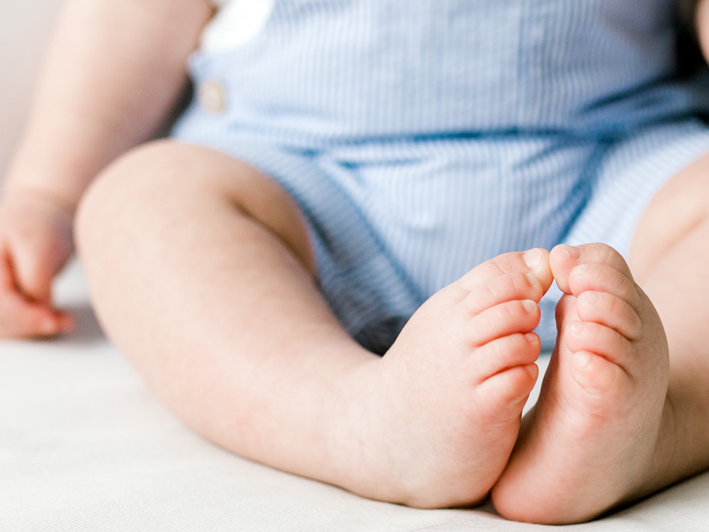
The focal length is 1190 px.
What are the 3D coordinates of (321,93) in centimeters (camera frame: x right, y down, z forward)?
(-2, -11, 77)

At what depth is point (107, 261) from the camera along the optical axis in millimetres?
658

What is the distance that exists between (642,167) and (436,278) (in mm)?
147

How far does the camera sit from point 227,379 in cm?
57

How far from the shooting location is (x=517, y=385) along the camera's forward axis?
1.46 feet

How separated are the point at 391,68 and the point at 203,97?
0.51ft

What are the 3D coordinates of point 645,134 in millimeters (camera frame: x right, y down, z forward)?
(195, -88, 783)

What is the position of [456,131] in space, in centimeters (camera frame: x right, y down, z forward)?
(7, -9, 76)

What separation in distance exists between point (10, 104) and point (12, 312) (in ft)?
0.66

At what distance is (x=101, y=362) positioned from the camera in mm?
733

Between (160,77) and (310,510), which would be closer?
(310,510)

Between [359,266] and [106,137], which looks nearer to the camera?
[359,266]

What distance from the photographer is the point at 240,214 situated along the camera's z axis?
25.7 inches

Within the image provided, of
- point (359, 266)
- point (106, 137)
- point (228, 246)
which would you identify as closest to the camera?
point (228, 246)

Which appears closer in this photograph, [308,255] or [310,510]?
[310,510]

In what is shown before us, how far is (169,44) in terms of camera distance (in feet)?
2.86

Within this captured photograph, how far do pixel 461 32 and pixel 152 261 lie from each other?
0.83 feet

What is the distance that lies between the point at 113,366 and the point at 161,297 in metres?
0.13

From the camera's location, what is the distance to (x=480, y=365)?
0.45 meters

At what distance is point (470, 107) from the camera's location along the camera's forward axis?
75 cm

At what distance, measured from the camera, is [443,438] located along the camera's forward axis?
1.53 ft

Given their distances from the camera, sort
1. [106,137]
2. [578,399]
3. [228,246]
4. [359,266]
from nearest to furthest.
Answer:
[578,399] → [228,246] → [359,266] → [106,137]

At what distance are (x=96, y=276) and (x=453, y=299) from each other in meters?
0.27
